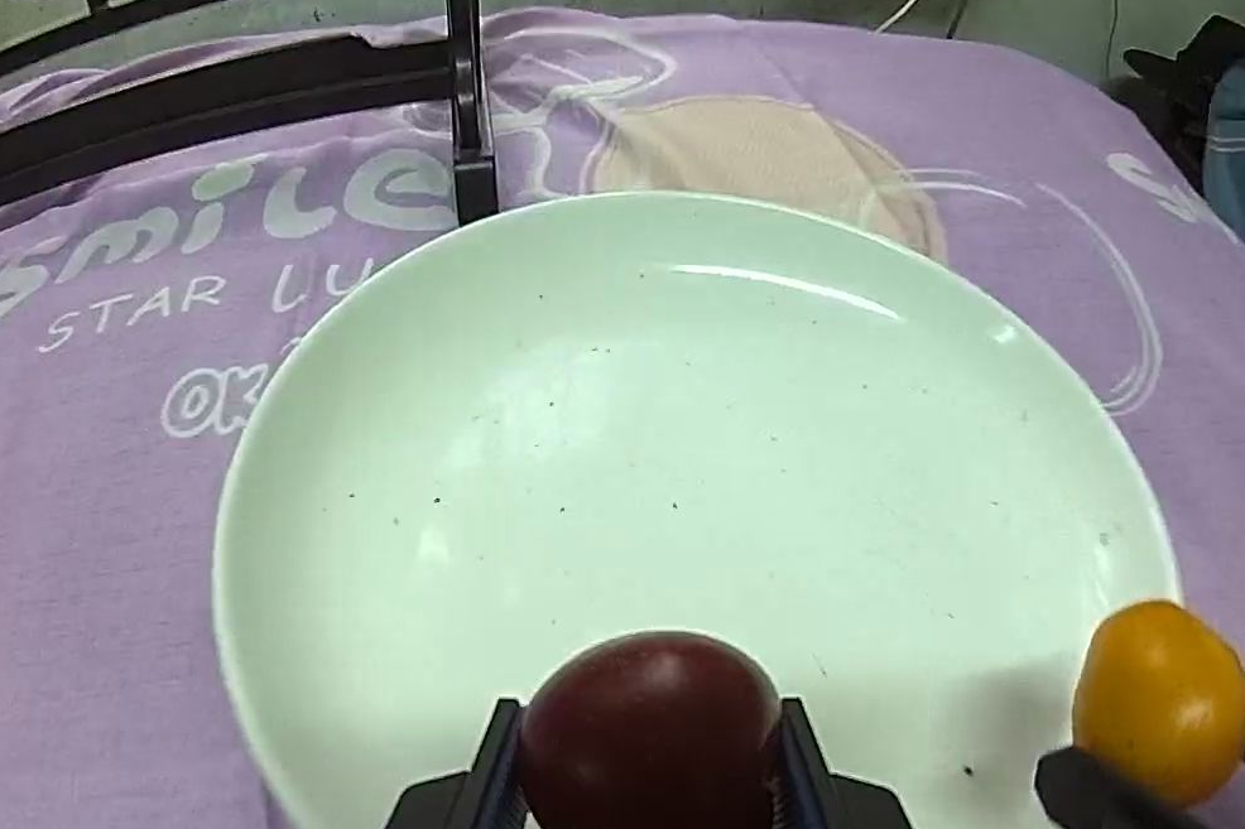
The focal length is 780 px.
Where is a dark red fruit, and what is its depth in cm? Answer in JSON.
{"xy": [648, 747], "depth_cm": 9.5}
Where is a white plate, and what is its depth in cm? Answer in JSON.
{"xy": [578, 423], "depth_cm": 22.8}
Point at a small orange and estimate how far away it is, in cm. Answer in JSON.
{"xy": [1161, 697], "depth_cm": 11.2}
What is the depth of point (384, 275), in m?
0.219
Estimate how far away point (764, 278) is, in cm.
25.8
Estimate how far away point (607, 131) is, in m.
0.327
